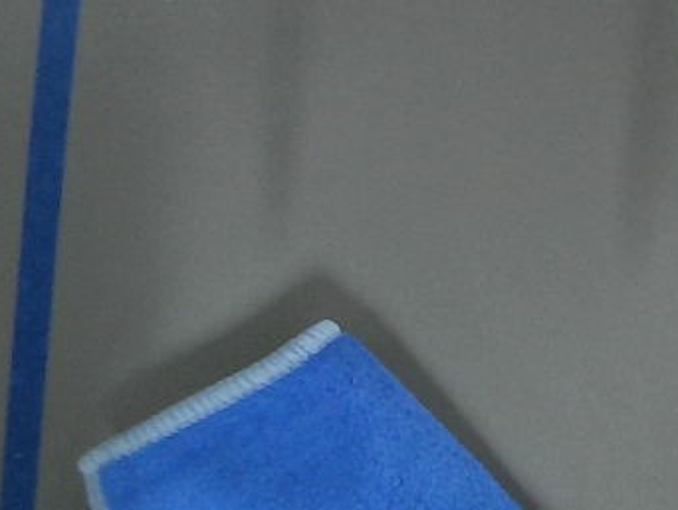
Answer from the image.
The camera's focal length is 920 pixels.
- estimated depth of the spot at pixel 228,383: 243mm
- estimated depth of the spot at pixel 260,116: 247mm
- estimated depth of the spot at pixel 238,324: 259mm
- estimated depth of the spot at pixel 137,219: 253mm
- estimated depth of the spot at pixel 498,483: 266mm
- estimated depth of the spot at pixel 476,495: 251mm
